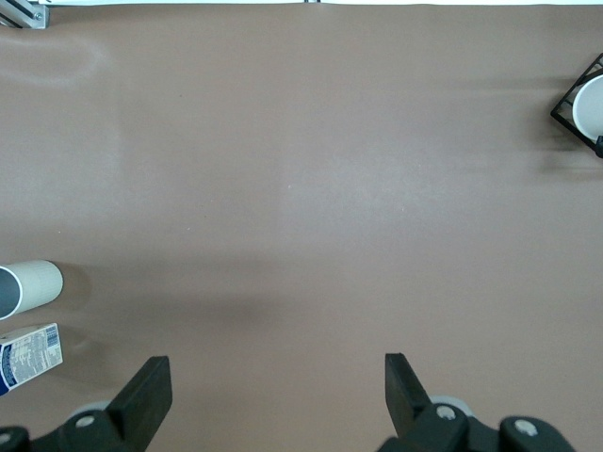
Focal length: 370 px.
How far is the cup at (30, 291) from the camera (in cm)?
58.3
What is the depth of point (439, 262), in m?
0.61
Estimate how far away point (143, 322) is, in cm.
62.9
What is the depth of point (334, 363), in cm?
62.1
